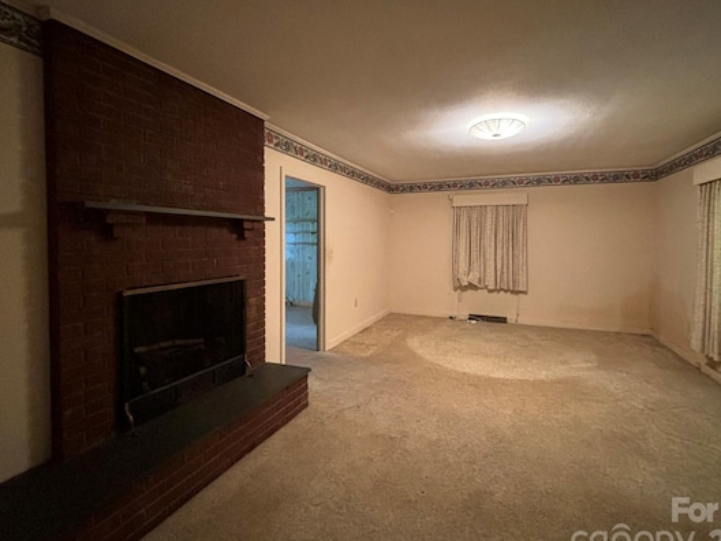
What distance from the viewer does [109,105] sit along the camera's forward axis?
1810mm

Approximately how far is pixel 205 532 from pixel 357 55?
241 cm

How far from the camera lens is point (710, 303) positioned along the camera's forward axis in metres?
3.15

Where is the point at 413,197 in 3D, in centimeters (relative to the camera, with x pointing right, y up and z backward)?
(90, 125, -585)

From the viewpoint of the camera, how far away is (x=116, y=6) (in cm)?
150

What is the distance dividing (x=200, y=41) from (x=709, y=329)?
4620 mm

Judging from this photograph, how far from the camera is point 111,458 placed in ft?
5.79

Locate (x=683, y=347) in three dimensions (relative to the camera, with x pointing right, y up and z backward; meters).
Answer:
(3.58, -0.84, -3.80)

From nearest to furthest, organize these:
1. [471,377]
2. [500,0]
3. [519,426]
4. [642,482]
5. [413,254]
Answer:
[500,0] < [642,482] < [519,426] < [471,377] < [413,254]

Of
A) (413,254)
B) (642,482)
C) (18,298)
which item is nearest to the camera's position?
(18,298)

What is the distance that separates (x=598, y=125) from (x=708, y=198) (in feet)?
4.65

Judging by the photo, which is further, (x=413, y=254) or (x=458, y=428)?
(x=413, y=254)

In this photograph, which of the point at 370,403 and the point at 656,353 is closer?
the point at 370,403

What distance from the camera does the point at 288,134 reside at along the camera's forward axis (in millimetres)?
3256

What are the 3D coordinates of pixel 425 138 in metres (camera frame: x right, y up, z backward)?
(0.64, 1.30, -3.34)

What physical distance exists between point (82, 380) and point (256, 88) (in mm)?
1918

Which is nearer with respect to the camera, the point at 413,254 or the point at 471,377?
the point at 471,377

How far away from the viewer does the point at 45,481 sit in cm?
161

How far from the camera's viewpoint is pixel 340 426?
8.34 ft

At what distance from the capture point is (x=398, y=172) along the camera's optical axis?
5061 mm

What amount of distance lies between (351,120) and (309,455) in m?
2.46

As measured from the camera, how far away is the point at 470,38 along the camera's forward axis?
64.5 inches

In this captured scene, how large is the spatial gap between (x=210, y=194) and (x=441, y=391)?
241 cm
